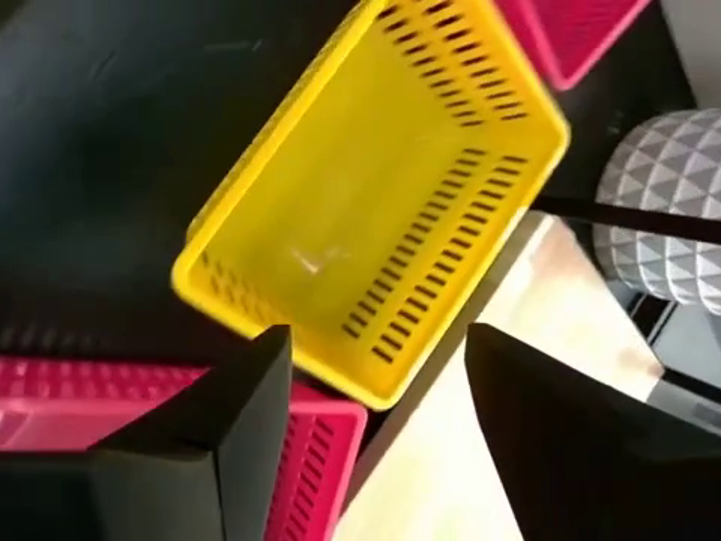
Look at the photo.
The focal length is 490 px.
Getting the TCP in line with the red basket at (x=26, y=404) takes 11 centimetres to the left and 4 centimetres down.
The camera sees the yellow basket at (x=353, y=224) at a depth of 24 centimetres.
